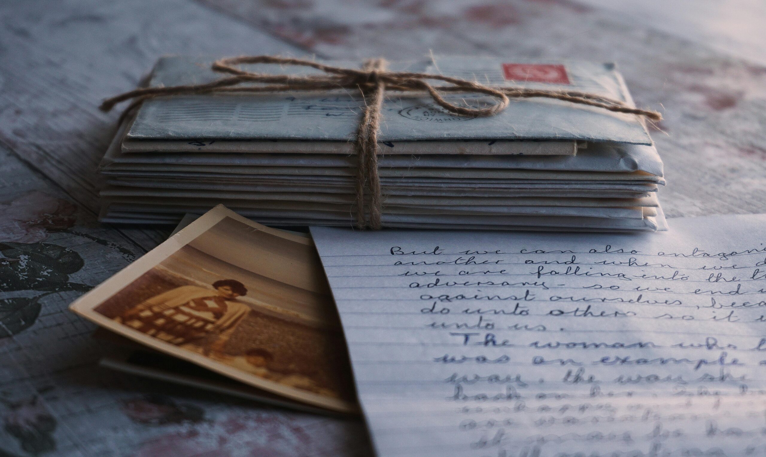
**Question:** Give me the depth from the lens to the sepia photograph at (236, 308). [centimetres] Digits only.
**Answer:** 24

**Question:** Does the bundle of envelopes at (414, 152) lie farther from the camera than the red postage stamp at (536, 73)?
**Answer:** No.

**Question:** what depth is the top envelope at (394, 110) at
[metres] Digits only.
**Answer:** 0.28

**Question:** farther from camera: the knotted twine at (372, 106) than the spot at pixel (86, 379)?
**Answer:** Yes.

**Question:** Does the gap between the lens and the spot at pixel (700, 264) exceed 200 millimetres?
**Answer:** Yes.

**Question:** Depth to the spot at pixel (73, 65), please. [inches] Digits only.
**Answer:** 15

